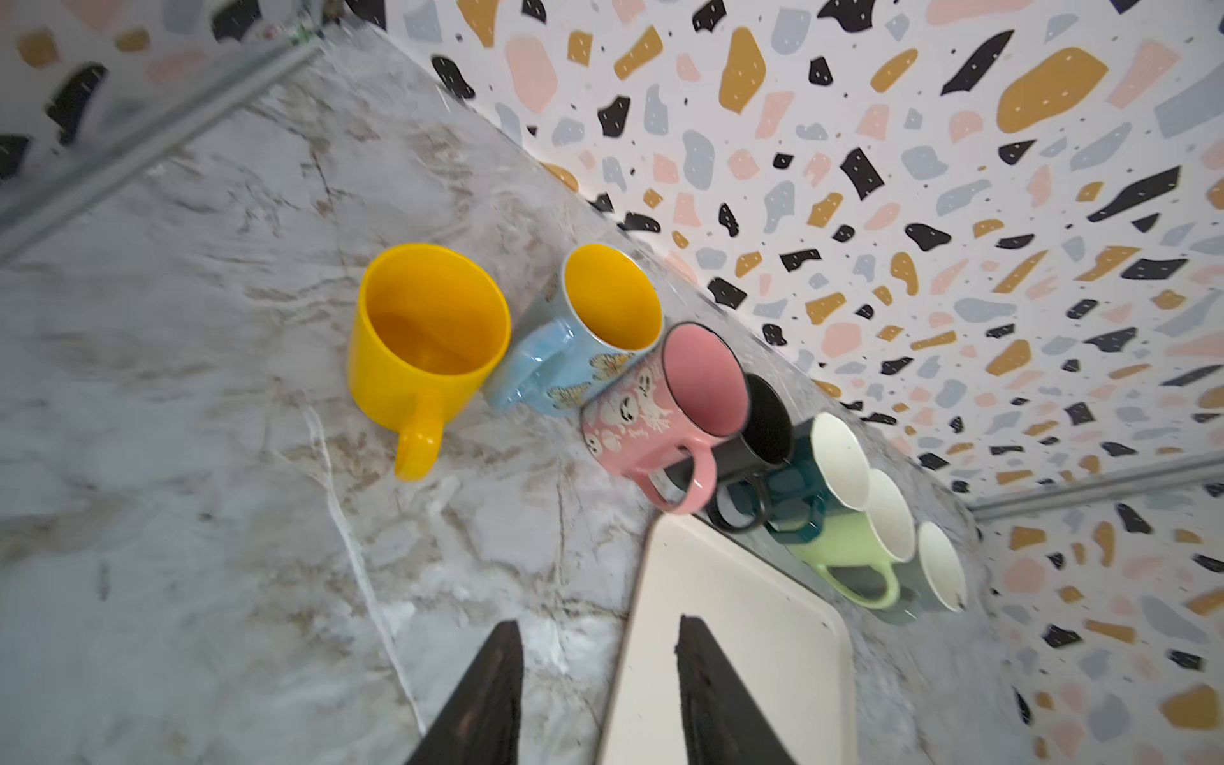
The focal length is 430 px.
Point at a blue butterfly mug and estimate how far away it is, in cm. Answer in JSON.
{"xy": [582, 345], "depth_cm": 27.9}
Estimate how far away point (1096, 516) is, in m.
0.695
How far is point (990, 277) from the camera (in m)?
0.495
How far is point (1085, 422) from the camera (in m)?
0.618
